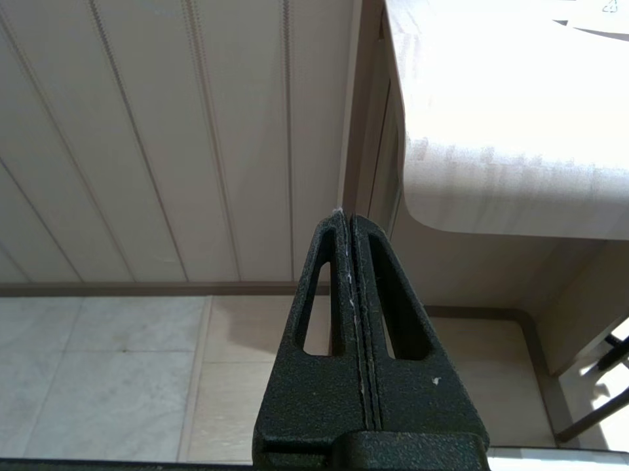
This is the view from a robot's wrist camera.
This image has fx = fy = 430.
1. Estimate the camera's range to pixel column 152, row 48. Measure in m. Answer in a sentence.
The depth of pixel column 152, row 48 is 0.577 meters.
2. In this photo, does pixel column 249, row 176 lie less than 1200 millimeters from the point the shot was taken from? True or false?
True
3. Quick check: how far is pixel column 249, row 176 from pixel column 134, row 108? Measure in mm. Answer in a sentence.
Going straight from pixel column 249, row 176 to pixel column 134, row 108 covers 213 millimeters.
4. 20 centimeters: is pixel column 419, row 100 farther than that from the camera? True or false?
True
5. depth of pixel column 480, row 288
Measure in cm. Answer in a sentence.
Relative to the camera, pixel column 480, row 288 sits at a depth of 95.6 centimeters.
